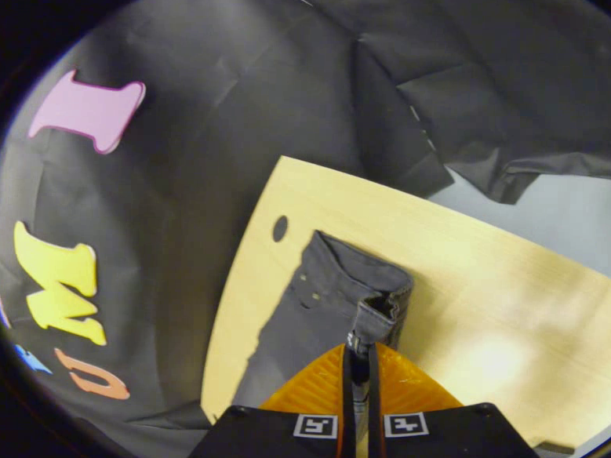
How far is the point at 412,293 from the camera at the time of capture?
8.86 inches

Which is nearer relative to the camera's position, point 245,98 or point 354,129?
point 245,98

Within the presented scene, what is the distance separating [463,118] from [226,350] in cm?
97.2

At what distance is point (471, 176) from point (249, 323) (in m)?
0.887

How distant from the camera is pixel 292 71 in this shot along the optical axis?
1.451 feet

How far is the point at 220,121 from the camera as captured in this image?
0.449 meters

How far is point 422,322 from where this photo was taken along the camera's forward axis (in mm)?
206

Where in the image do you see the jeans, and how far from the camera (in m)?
(314,305), 0.309 m

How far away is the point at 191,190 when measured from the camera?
18.67 inches

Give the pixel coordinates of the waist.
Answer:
(376, 318)

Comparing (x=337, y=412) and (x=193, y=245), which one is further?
(x=193, y=245)

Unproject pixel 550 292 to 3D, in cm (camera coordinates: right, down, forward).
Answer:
(19.0, 5.7, 12.2)

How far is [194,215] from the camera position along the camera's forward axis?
19.51 inches

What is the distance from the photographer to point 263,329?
394 millimetres

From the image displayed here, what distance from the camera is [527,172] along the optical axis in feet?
2.012

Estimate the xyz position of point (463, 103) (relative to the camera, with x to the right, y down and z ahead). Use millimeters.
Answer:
(423, -423, 534)

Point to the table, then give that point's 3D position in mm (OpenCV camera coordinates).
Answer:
(521, 322), at (171, 87, 133)

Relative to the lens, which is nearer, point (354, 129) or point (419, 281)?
point (419, 281)

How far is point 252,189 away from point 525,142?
848mm

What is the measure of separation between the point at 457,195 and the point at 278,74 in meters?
0.828
